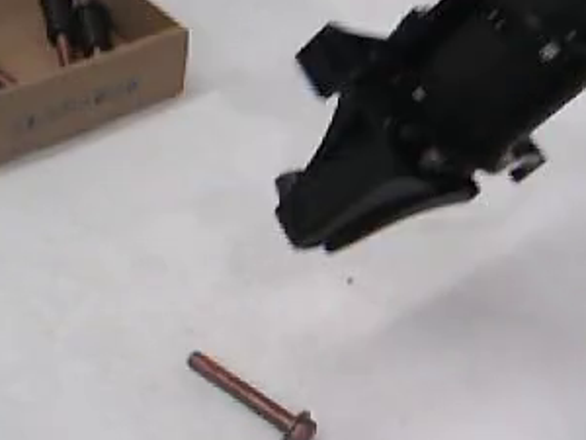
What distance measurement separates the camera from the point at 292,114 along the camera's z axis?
0.623m

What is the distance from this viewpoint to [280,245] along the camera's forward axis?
54.9 cm

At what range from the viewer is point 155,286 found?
0.517m

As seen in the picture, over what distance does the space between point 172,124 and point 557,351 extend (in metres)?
0.266

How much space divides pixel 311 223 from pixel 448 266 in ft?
0.590

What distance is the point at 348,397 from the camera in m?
0.489

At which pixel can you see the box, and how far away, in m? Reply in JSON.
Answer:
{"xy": [49, 112], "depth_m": 0.554}

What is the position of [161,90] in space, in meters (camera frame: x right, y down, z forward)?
(-0.079, -0.078, 0.605)

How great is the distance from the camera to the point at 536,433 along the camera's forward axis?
49.3 cm

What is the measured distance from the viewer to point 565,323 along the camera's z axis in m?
0.544

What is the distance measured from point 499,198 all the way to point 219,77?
196 millimetres

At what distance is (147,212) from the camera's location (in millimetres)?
550

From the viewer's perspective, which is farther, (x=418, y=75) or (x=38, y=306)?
(x=38, y=306)

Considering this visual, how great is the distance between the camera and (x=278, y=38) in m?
0.671

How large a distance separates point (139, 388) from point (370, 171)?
0.572 feet

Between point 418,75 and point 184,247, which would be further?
point 184,247

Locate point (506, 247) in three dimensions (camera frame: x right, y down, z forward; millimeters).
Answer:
(129, 16, 575)

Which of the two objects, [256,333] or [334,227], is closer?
[334,227]

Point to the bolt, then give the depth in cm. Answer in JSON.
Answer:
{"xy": [249, 397], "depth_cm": 47.2}
